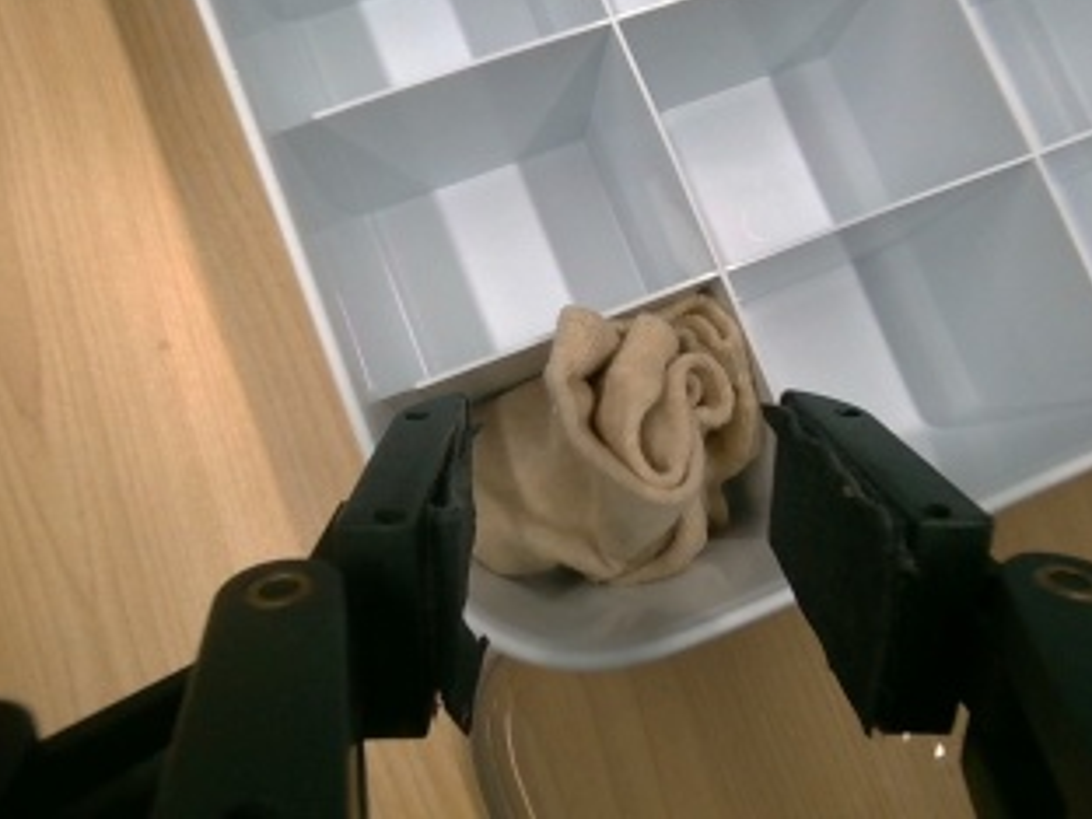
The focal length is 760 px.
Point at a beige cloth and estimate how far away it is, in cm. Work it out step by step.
Position in the image: (614, 442)
Edge pixels: (617, 323), (617, 582)
Size in the image = 582 - 323 = 259 px
Physical size ≈ 5.3 cm
Distance from the camera = focal length · physical size / size in the image = 760 · 5.3 / 259 = 15.6 cm
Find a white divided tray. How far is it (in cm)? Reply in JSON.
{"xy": [512, 190], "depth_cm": 21.9}
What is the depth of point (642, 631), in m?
0.135
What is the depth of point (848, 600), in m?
0.077
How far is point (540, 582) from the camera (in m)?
0.162
